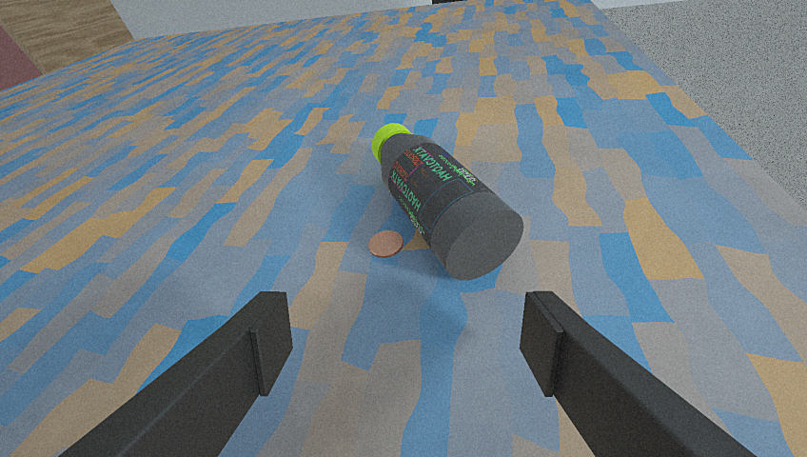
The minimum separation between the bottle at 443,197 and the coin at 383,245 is 0.011 m.
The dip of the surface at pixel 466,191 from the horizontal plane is 2 degrees.
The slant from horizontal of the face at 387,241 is 0 degrees.
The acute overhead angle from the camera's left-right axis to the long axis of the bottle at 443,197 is 66 degrees.
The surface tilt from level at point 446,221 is 43 degrees.
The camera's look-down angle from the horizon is 44 degrees.
